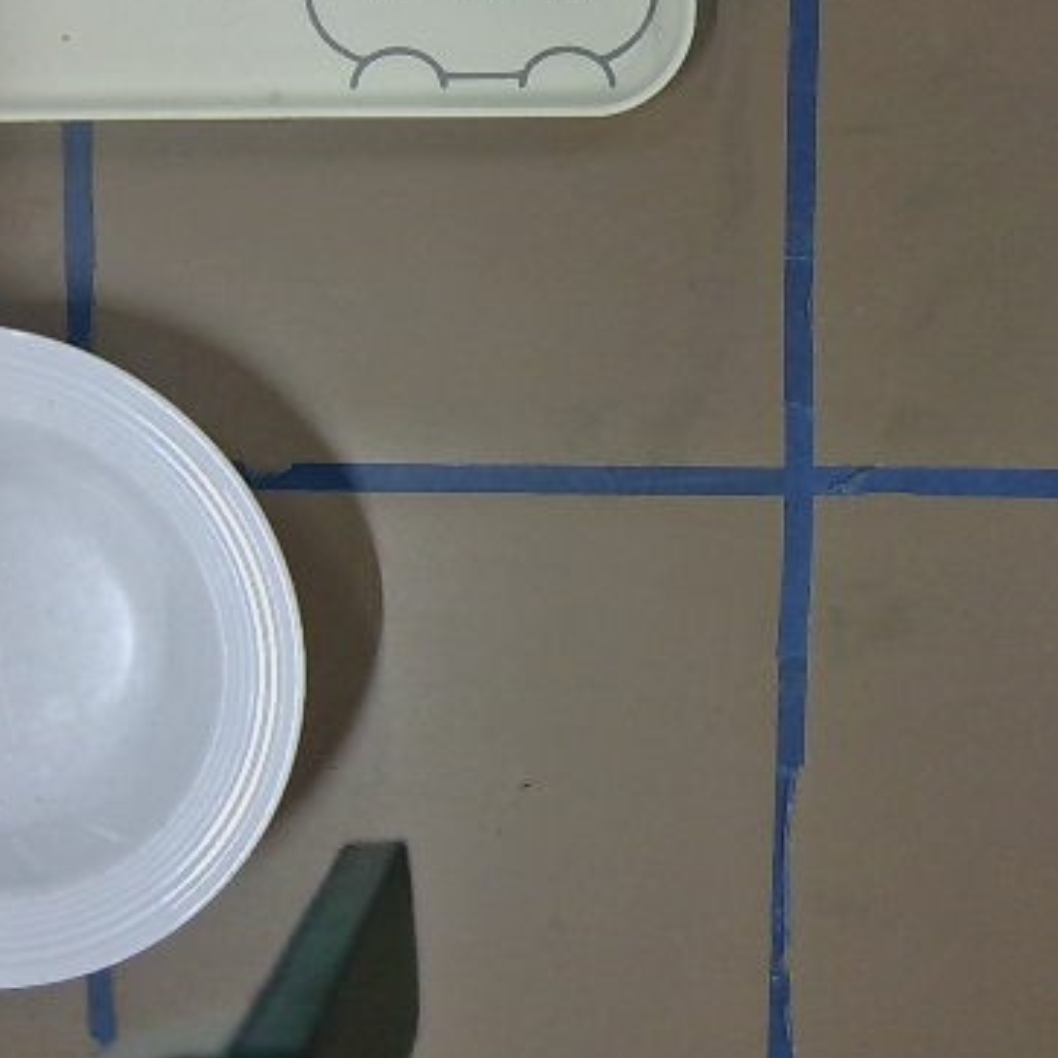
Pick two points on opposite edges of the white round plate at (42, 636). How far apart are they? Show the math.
Actual size ≈ 22.0 cm
Edges: (40, 339), (40, 983)
Size in the image = 983 - 339 = 644 px
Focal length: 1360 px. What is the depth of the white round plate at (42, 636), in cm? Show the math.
Distance from the camera = focal length · actual size / size in the image = 1360 · 22.0 / 644 = 46.5 cm
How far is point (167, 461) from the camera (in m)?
0.437
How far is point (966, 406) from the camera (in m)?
0.466
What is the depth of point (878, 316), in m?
0.462
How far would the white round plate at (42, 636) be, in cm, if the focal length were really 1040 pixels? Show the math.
Distance from the camera = focal length · actual size / size in the image = 1040 · 22.0 / 644 = 35.5 cm
